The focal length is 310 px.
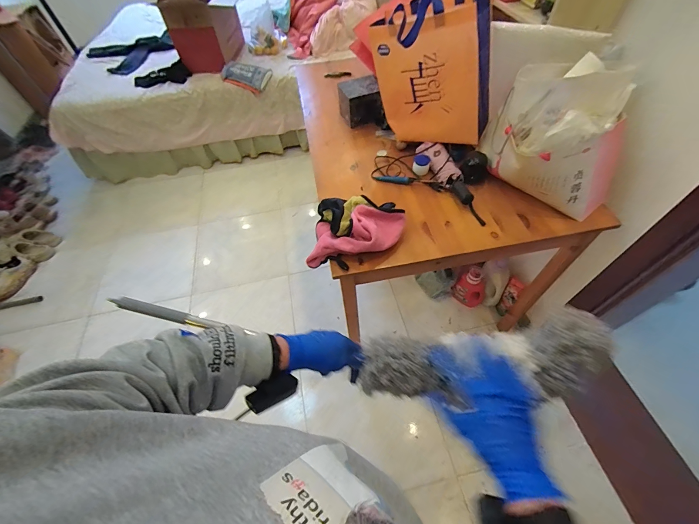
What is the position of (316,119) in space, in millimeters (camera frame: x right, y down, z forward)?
(-122, -522, 1127)

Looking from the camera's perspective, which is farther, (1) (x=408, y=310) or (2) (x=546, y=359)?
(1) (x=408, y=310)

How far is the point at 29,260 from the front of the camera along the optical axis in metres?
1.565

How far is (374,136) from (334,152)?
0.154 metres

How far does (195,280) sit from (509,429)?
1748 millimetres

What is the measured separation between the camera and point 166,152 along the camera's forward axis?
6.671ft

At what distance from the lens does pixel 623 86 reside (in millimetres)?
676

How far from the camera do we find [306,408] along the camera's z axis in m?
1.236

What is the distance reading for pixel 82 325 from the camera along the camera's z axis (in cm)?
152.4

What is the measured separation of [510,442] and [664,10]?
0.910m

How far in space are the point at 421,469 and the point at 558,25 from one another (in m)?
1.337

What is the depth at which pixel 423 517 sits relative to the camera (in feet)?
3.256

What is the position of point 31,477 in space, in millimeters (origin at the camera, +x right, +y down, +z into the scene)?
(-161, 109, 156)

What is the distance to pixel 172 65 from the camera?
184.0 centimetres

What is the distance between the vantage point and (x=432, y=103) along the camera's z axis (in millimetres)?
833

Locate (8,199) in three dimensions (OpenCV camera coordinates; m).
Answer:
(-2.032, -0.375, 1.837)

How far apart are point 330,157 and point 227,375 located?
31.25 inches

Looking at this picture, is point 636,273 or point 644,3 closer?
point 644,3

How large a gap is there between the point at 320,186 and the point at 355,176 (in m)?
0.113

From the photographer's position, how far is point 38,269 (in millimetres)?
1591

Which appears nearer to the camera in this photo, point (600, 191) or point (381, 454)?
point (600, 191)

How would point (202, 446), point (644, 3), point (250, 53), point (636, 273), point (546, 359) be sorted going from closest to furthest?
1. point (202, 446)
2. point (546, 359)
3. point (644, 3)
4. point (636, 273)
5. point (250, 53)

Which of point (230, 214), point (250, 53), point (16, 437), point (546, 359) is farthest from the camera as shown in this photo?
point (250, 53)
